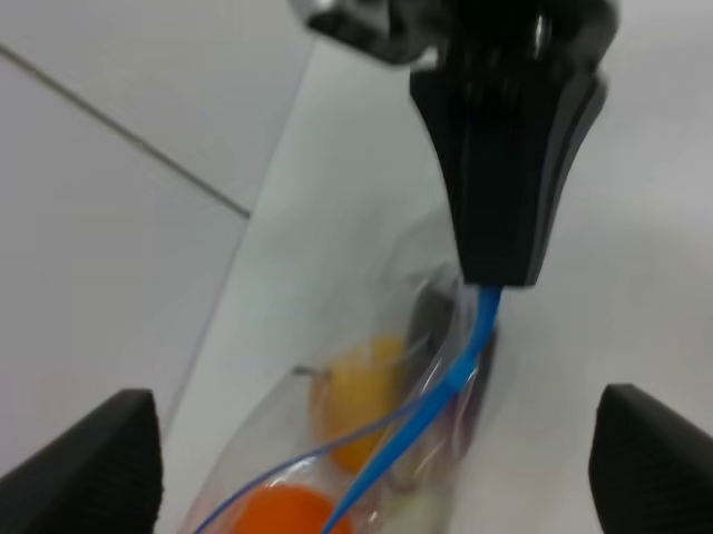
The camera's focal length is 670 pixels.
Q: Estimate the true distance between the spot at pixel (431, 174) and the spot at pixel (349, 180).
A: 71 mm
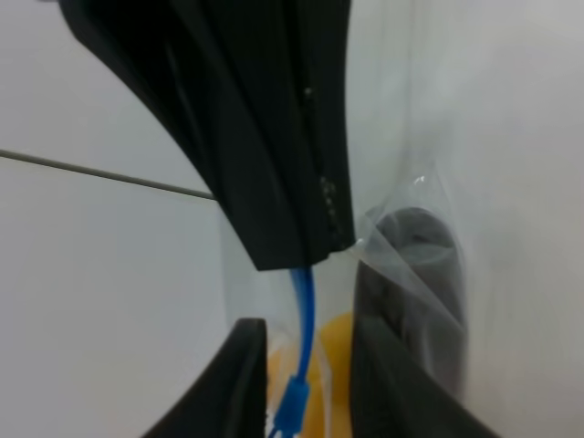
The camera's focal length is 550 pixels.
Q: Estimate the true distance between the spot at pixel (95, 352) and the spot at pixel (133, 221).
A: 104 mm
